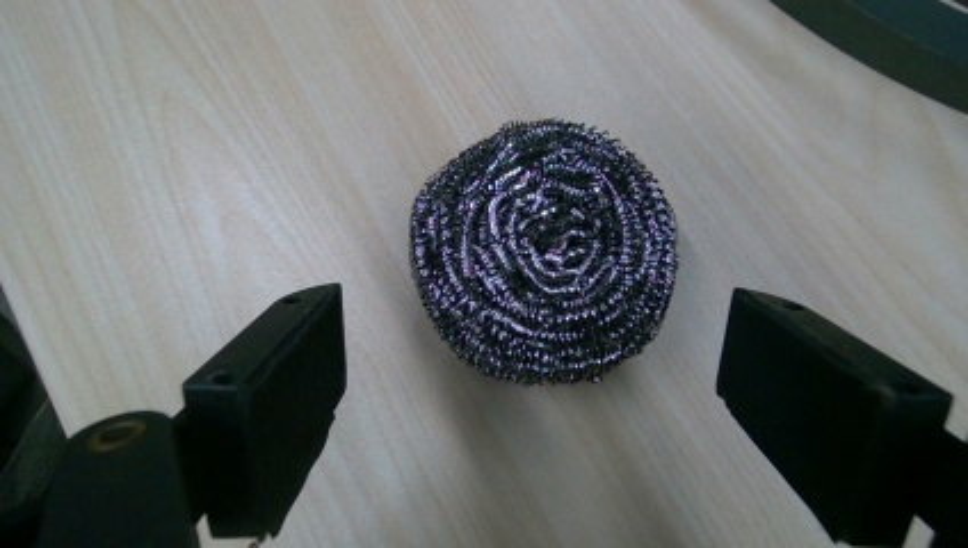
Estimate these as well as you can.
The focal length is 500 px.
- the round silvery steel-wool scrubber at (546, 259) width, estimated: 5.7 centimeters
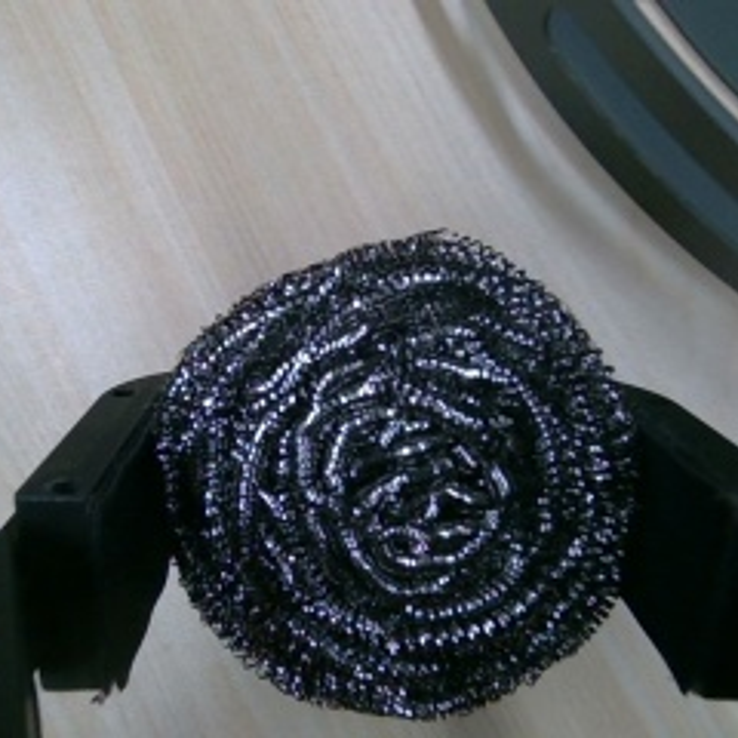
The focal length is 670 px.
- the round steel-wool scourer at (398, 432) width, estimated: 5.6 centimeters
